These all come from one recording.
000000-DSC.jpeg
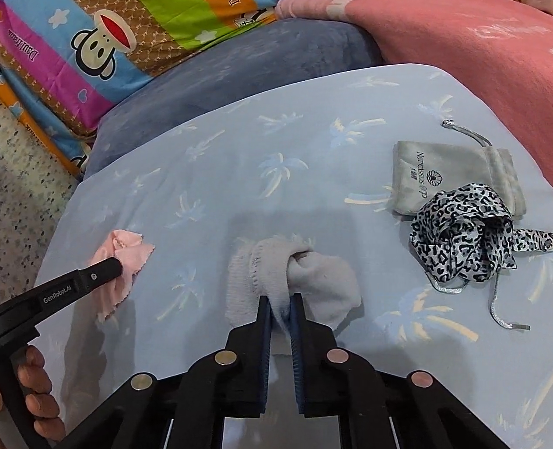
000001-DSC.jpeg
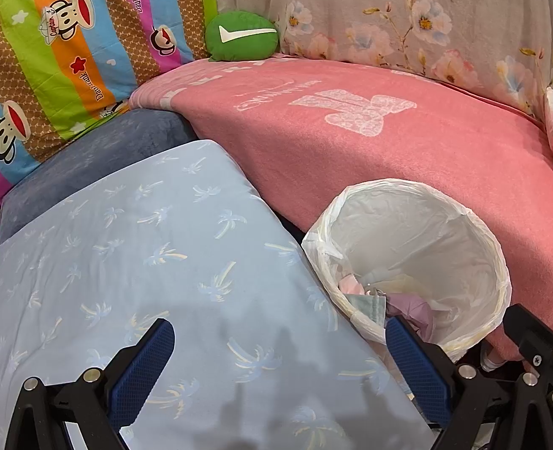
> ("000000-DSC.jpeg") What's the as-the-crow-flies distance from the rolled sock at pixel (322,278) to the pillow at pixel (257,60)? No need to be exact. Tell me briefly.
About 0.52 m, straight-line.
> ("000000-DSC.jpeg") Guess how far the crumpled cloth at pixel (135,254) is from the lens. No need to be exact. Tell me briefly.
0.22 m or so.
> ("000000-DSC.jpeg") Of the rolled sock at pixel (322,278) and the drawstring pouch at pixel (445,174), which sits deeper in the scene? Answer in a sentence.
The drawstring pouch is farther.
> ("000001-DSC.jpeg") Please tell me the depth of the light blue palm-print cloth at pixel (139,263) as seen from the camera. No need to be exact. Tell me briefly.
Around 0.30 m.
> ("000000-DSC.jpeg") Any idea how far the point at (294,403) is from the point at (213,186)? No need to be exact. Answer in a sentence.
The distance is about 0.19 m.
